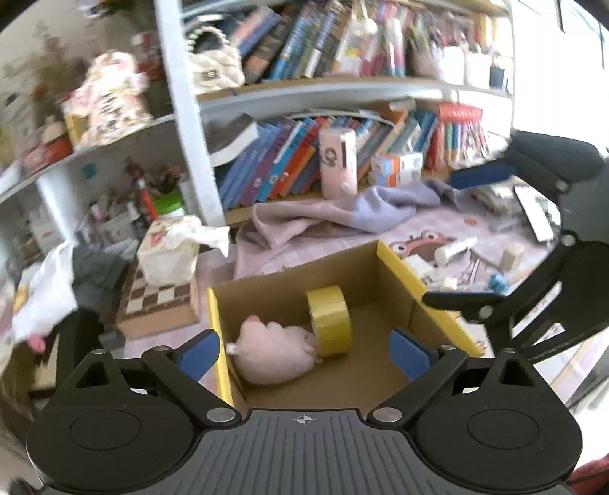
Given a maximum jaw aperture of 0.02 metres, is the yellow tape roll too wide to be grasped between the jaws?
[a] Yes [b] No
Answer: a
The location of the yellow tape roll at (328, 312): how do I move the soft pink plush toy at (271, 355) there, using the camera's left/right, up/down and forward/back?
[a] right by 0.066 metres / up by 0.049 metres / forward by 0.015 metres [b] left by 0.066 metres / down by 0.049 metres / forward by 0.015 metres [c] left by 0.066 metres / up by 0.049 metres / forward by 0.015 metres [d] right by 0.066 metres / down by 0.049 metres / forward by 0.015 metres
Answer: a
